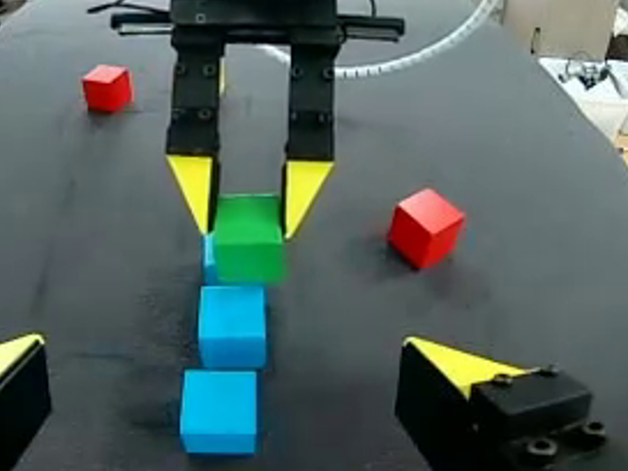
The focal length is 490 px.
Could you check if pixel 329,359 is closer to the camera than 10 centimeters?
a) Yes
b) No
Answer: b)
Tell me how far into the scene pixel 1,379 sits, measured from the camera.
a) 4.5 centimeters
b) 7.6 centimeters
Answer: b)
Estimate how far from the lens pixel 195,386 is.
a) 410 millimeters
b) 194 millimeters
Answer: b)
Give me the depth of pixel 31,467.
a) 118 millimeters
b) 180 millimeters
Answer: b)
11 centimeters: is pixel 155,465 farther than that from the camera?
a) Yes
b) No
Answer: a)
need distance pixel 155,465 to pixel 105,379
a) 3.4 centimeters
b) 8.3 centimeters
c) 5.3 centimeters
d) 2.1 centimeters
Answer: c)
